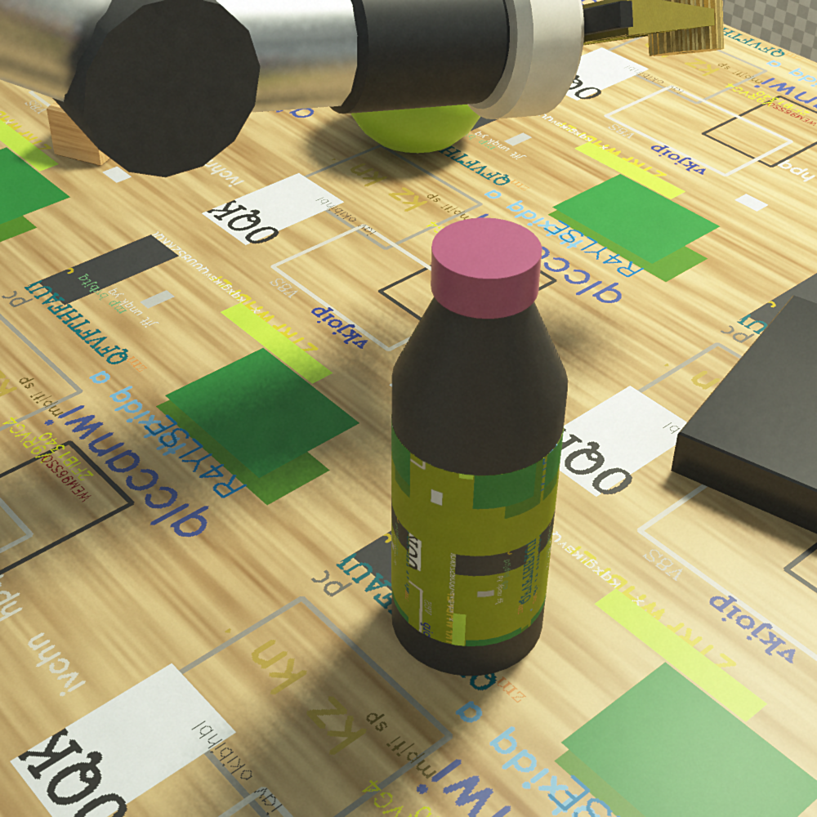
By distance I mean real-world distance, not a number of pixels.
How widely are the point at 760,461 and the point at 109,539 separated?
0.780ft

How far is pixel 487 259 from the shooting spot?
1.207 ft

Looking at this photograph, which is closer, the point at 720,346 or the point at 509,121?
the point at 720,346

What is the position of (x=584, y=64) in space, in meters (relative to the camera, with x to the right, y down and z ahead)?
(0.101, -0.198, 0.791)

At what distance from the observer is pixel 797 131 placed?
28.79 inches

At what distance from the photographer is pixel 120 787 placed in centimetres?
41.5

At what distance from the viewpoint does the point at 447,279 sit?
367 mm

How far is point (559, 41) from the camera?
483 mm

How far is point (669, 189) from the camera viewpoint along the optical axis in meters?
0.68

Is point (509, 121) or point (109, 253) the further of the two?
point (509, 121)

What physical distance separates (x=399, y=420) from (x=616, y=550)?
0.431 ft

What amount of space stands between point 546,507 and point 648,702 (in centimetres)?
7.8

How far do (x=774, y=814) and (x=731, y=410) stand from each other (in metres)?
0.17

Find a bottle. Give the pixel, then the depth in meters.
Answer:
[475, 455], 0.387 meters

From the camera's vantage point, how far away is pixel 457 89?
48.5 cm

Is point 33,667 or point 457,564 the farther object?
point 33,667

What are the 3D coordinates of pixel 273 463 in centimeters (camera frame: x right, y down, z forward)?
(-5.2, 2.1, 52.7)

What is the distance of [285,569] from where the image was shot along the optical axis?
0.48m
